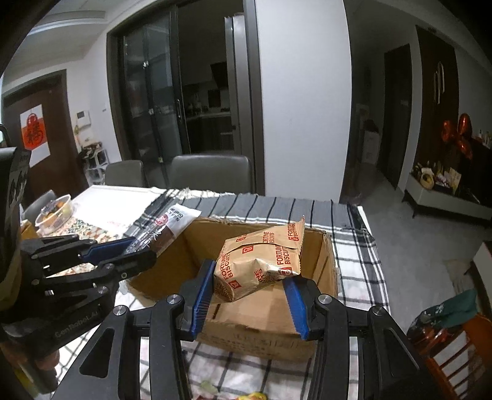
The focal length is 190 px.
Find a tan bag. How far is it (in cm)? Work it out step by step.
Pixel: (251, 261)
Opposite edges: (214, 275), (301, 249)
Apparent size = √((301 − 214)² + (275 − 249)²) = 91 px
True size ≈ 5.1 cm
Distance from the camera = focal length × true size / apparent size = 190 × 5.1 / 91 = 10.6 cm
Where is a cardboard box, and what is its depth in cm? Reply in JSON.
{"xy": [251, 317], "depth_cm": 29.0}
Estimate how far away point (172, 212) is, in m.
0.173
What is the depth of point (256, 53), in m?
0.916
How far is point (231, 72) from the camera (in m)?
1.238
